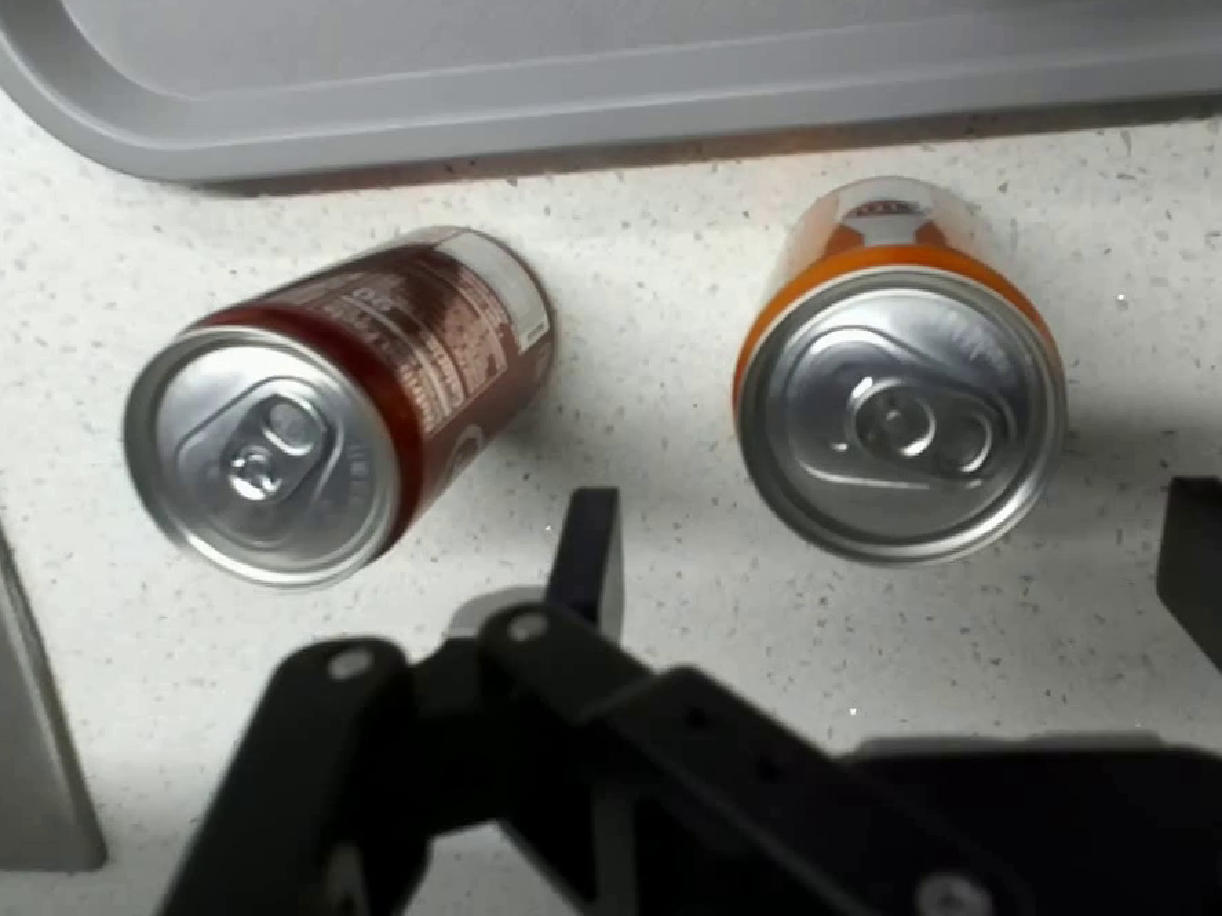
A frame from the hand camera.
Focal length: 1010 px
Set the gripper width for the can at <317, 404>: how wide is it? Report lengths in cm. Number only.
5.4
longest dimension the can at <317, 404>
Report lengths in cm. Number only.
10.4
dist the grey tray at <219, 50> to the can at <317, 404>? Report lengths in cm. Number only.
13.6
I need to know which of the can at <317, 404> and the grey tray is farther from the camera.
grey tray
